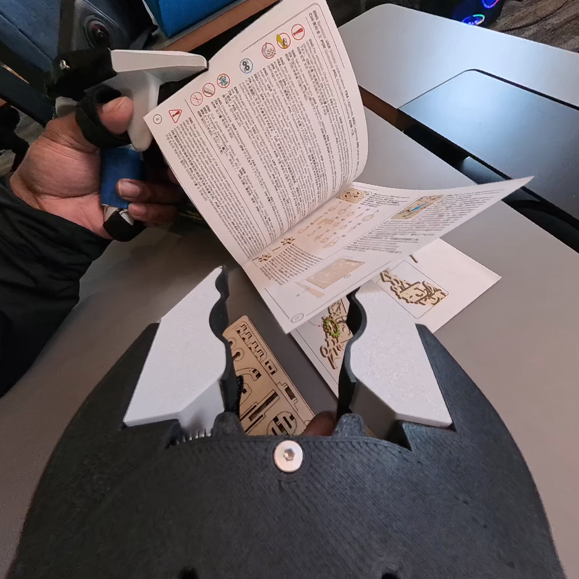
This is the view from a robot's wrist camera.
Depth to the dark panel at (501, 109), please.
Approximately 0.239 meters.
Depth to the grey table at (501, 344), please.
Approximately 0.153 meters.
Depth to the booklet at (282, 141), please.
Approximately 0.180 meters.
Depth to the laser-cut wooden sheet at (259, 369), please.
Approximately 0.182 meters.
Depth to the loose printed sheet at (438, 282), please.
Approximately 0.181 meters.
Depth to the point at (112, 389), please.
Approximately 0.066 meters.
